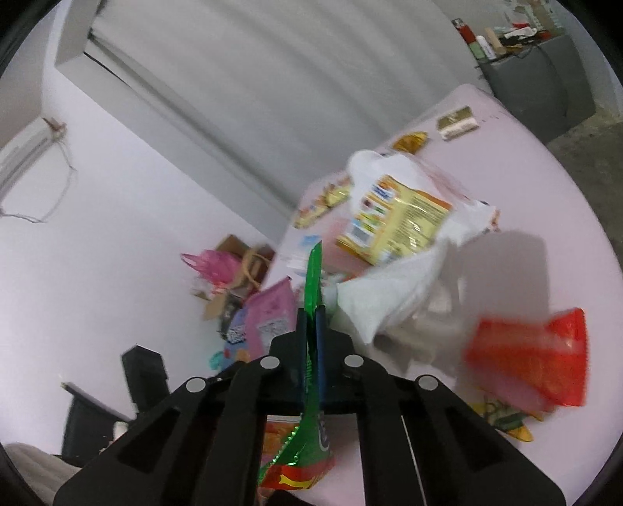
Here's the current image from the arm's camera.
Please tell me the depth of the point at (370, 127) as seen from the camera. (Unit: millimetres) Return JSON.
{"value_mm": 950}
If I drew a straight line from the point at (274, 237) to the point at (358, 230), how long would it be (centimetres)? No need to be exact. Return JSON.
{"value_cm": 119}
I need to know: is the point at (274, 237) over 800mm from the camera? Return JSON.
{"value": true}
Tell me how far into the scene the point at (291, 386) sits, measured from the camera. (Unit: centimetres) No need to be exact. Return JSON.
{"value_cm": 7}
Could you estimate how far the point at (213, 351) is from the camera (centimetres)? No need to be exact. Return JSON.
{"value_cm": 158}
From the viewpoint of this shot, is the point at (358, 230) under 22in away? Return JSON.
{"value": true}
